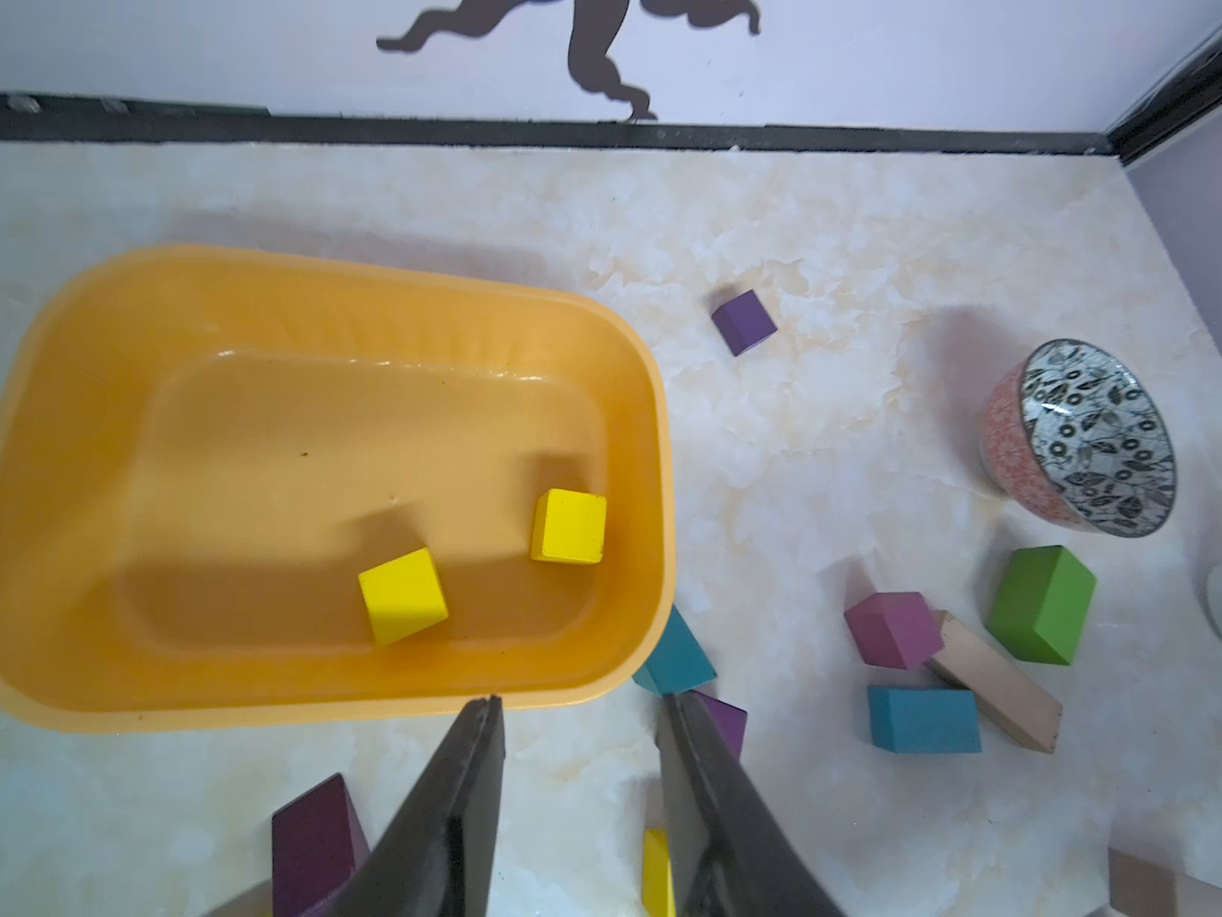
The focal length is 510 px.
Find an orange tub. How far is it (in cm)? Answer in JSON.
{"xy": [263, 422], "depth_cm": 24.8}
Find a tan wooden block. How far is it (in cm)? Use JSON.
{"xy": [971, 663], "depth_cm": 29.8}
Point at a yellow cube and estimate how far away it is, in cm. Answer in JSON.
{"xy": [400, 584], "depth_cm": 21.7}
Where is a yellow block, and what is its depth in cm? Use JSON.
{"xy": [650, 838], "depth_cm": 24.0}
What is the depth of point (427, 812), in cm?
6.5
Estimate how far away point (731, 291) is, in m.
0.350
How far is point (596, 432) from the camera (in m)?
0.287
